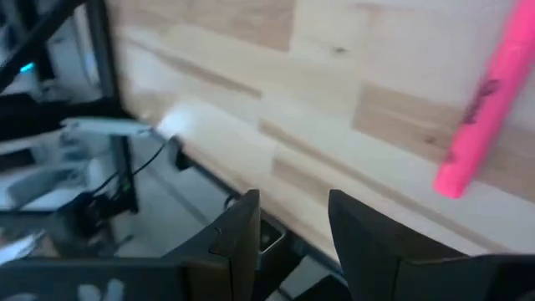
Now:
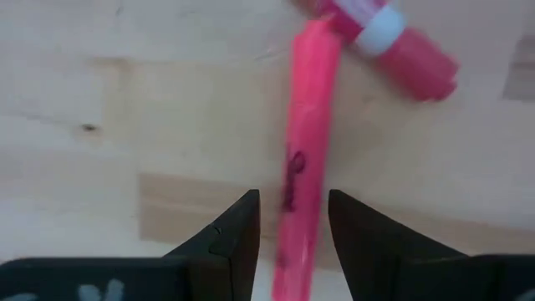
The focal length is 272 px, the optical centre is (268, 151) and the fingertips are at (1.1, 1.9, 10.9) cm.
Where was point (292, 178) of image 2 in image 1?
[479, 99]
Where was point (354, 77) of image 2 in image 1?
out of view
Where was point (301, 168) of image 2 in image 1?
[490, 92]
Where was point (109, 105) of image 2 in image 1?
[358, 37]
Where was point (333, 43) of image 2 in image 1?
out of view
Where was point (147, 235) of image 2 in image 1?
[358, 126]
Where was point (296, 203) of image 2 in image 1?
[476, 118]
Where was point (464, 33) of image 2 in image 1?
out of view
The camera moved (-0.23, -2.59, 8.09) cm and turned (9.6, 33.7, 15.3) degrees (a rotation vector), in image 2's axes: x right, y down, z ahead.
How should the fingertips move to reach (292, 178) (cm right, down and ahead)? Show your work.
Same point in image 1: (479, 99)
Lens distortion: small
With the camera's turn undone = (479, 99) rotated by (-9.6, -33.7, -15.3) degrees = (276, 128)
Shift in y = 128 - 178 = -50 px
Pixels from centre = 128 - 151 = -23 px
Depth = (focal length * move down - pixels from centre * move ahead) / shift = (272 * (-2.59) - (-23) * 8.09) / (-50) = (-704.48 - (-186.07)) / (-50) = -518.41 / (-50) = 10.4 cm
Right of the camera = (x - centre x) * depth / focal length = (292 - 268) * 10.4 / 272 = 0.9 cm
Down from the camera = (y - centre y) * depth / focal length = (178 - 151) * 10.4 / 272 = 1.0 cm
From the fingertips = (right, down, depth) - fingertips = (0.9, 1.0, 10.4) - (1.1, 1.9, 10.9) = (-0.2, -0.9, -0.5) cm
Between the fingers? yes
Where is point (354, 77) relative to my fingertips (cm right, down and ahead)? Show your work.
Same point in image 1: out of view, so can't triangulate
Depth by eye ≈ 10.3 cm
Right of the camera = (x - centre x) * depth / focal length = (354 - 268) * 10.3 / 272 = 3.3 cm
Down from the camera = (y - centre y) * depth / focal length = (77 - 151) * 10.3 / 272 = -2.8 cm
From the fingertips = (right, down, depth) - fingertips = (3.3, -2.8, 10.3) - (1.1, 1.9, 10.9) = (2.2, -4.7, -0.6) cm
Between the fingers? no
